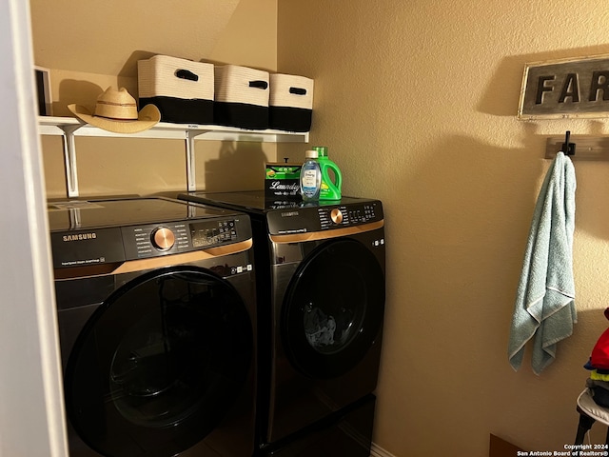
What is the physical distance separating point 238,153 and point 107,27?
80cm

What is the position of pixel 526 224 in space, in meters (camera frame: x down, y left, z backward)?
(-0.01, -0.74, -1.48)

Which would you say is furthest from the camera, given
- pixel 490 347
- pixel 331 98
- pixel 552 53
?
pixel 331 98

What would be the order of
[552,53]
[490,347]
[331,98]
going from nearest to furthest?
1. [552,53]
2. [490,347]
3. [331,98]

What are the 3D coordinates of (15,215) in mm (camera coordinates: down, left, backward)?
(-15, 341, -524)

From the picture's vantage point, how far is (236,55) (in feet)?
7.06

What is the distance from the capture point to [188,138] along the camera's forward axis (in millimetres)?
2027

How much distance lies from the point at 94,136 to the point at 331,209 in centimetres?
99

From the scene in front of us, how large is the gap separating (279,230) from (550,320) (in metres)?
0.91

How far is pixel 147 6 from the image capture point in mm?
1639

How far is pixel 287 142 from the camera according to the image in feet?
7.58

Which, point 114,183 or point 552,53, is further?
point 114,183

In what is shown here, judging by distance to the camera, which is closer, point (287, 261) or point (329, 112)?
point (287, 261)

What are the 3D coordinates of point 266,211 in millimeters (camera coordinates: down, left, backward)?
(-56, 126, -1489)

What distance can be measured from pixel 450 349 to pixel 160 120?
4.68 ft

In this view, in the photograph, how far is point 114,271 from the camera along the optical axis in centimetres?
112

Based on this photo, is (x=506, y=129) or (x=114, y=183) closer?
(x=506, y=129)

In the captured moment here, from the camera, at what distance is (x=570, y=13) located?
4.34 ft

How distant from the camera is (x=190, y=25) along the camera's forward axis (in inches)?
70.4

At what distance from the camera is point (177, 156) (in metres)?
2.02

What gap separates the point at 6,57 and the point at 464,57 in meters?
1.47

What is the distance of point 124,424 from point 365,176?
131 cm

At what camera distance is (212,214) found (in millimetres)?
1391
